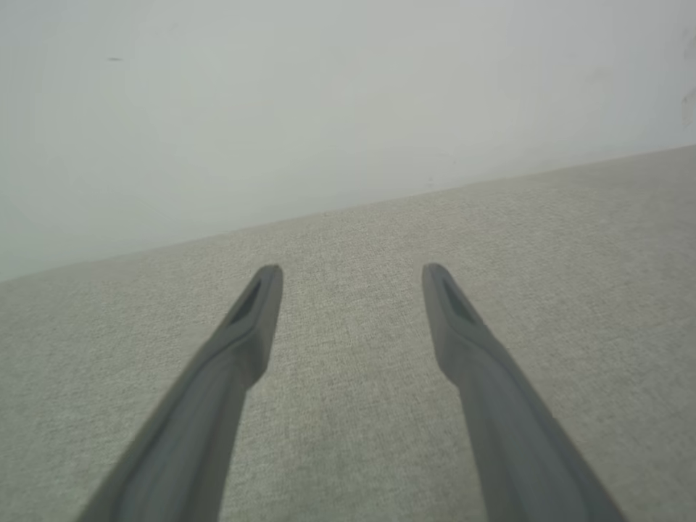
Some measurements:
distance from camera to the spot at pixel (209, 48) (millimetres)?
406

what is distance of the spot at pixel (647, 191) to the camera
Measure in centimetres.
30.2

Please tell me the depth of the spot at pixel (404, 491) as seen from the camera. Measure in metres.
0.135

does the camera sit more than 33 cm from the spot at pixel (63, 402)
nope

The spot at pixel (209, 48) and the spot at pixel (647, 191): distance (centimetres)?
48.6

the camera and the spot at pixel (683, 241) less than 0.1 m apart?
nope

